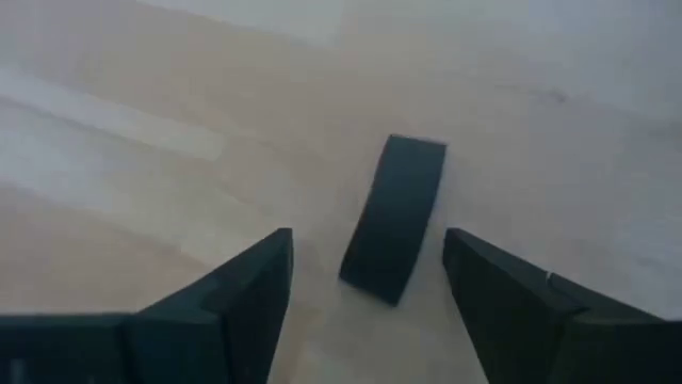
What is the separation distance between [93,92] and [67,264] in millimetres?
72

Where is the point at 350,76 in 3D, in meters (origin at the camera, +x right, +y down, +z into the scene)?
(0.004, -0.044, 0.132)

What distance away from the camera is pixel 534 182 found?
11.2cm

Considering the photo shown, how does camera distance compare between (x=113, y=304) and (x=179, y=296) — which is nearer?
(x=179, y=296)

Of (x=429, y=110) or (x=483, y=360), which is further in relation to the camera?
(x=429, y=110)

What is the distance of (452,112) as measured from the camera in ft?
0.402

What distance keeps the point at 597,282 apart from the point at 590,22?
9.4 centimetres

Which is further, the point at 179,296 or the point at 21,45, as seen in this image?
the point at 21,45

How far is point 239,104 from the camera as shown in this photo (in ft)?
0.439

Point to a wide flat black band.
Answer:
[394,218]

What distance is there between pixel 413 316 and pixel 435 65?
89 mm

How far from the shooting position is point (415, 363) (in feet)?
0.331

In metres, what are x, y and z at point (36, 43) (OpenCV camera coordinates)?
(-0.138, -0.067, 0.156)

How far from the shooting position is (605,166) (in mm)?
111

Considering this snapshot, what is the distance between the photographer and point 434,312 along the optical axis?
0.104 metres

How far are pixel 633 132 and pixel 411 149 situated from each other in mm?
73

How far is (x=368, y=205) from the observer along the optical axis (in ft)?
0.381

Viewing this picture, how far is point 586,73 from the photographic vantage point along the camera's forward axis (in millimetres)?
121
